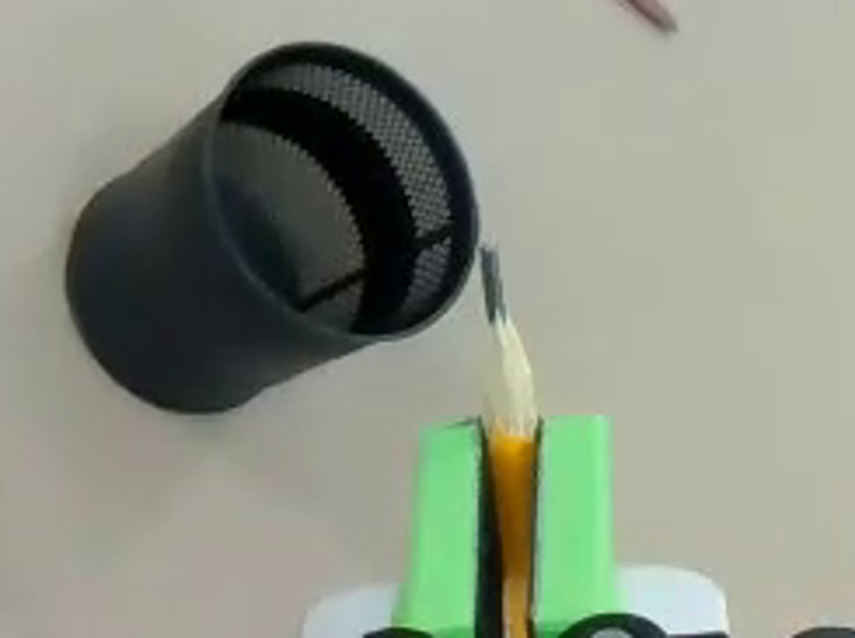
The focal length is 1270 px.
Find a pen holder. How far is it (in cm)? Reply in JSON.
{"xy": [298, 231], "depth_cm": 36.9}
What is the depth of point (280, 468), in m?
0.394
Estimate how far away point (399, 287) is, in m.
0.349
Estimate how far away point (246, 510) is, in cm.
38.1
